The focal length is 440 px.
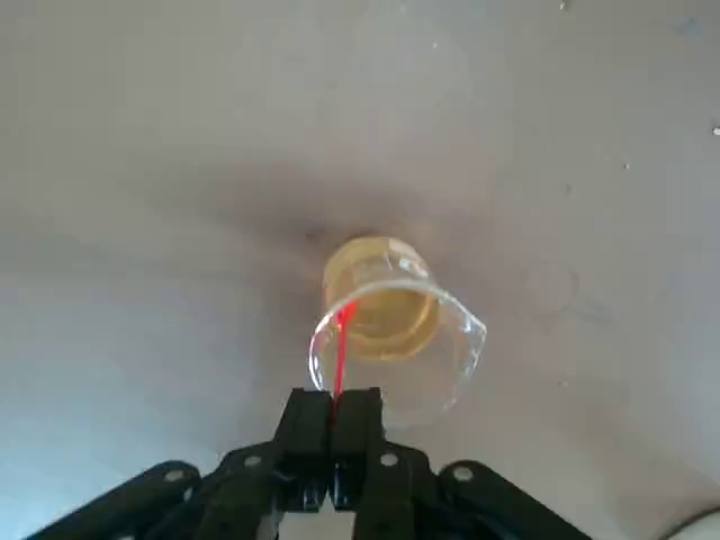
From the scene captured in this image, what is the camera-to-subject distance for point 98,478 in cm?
33.4

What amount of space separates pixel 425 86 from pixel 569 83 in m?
0.084

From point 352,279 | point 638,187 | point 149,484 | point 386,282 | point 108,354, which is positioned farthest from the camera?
point 108,354

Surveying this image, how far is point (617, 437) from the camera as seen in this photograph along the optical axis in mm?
345

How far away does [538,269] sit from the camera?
0.951ft

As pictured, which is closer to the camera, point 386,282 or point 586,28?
point 386,282

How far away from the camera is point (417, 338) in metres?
0.266

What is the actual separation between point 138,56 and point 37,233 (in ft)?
0.413

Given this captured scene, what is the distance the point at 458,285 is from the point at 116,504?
0.784 ft

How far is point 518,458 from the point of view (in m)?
0.347

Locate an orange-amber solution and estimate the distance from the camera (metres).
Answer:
(384, 304), 0.280 metres

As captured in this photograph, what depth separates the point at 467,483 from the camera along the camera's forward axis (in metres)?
0.092

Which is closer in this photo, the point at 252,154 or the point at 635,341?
the point at 252,154

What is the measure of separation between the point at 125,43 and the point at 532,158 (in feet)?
0.786

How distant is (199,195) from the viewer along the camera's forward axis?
0.262 m

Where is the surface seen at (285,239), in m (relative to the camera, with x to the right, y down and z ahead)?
(-0.049, -0.022, 0.274)

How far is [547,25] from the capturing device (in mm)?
239

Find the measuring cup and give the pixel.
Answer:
(444, 342)

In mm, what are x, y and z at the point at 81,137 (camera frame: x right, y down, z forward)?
(-162, -79, 248)
